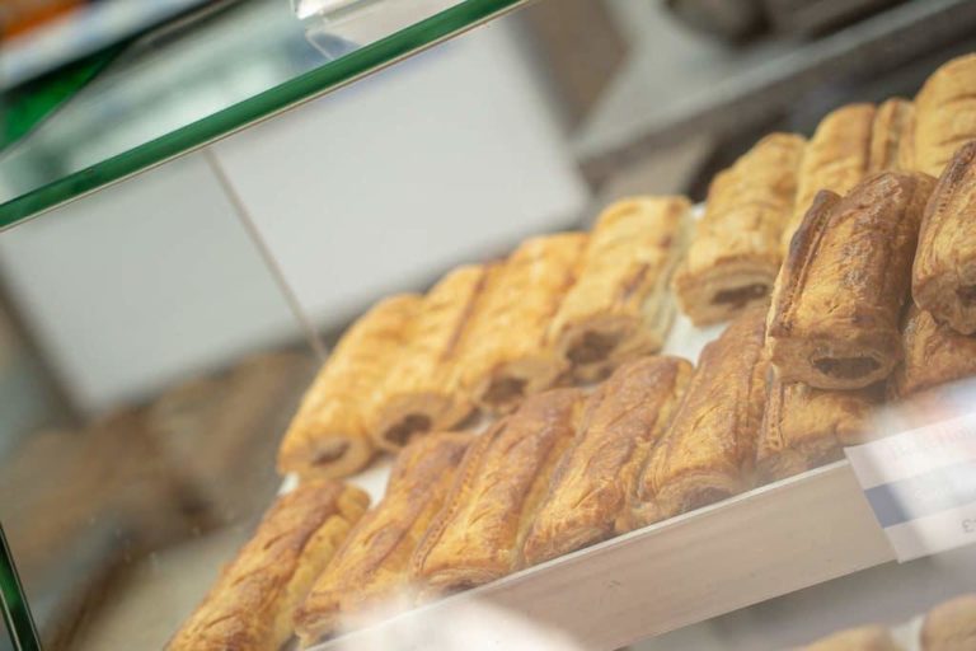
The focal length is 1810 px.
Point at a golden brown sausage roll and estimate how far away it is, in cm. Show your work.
Pixel: (848, 284)
Opposite edges: (810, 383), (891, 172)
Apparent span = √((891 - 810)² + (383 - 172)²) = 226 px
Physical span ≈ 10.5 cm
Distance from the camera = focal length · physical span / apparent span = 1810 · 10.5 / 226 = 84.1 cm
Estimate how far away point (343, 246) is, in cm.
124.9
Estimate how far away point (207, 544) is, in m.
1.138
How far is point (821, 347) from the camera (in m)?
0.831
